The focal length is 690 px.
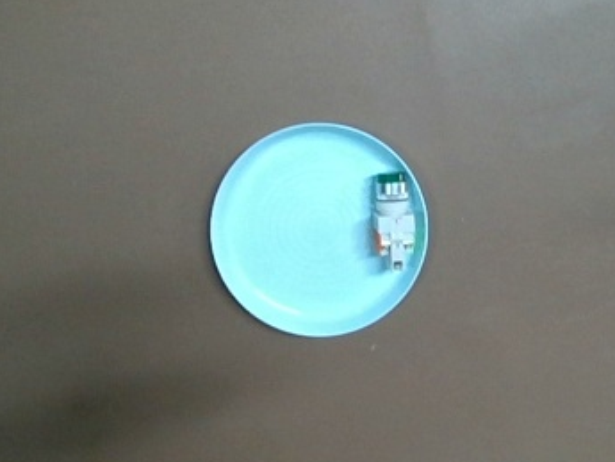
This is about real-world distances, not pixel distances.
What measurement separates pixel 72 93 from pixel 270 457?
36.7 centimetres

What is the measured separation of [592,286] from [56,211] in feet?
1.565

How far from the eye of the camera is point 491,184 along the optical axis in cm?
59.5

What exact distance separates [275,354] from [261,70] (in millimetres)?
249

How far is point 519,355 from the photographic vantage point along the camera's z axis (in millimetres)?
625

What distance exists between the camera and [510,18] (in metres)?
0.568

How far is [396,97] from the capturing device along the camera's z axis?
58.0 cm

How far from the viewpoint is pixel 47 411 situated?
0.634m

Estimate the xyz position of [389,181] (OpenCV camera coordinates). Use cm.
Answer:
(6.9, -4.2, 57.4)

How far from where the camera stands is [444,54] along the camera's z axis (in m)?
0.573

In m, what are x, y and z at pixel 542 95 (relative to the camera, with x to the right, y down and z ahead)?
(0.202, -0.116, 0.580)

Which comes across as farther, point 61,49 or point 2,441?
point 2,441

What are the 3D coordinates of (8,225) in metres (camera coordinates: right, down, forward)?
(-0.255, -0.005, 0.602)

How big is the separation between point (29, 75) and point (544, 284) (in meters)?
0.477

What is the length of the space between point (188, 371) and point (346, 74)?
0.298 meters

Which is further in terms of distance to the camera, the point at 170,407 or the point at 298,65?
the point at 170,407

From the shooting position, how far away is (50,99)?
581 millimetres

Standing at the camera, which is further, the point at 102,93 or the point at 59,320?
the point at 59,320

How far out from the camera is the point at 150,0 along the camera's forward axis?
0.565 m

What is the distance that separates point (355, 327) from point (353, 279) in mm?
42

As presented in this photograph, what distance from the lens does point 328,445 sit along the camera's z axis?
64.2cm
